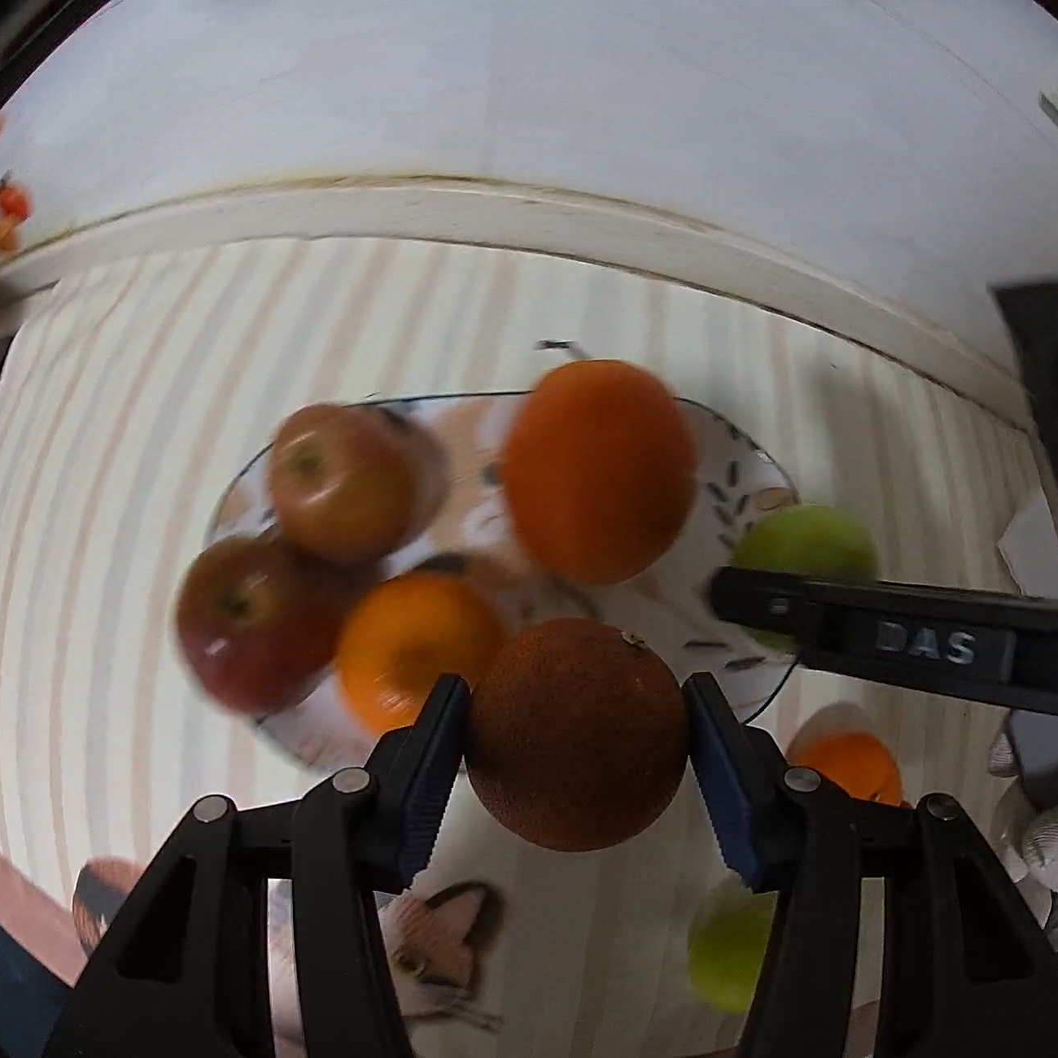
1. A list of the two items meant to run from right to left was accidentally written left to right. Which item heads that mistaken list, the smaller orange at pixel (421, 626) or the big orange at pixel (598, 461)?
the smaller orange
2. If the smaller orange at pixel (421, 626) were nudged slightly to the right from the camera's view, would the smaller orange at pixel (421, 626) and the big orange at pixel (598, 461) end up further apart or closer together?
closer together
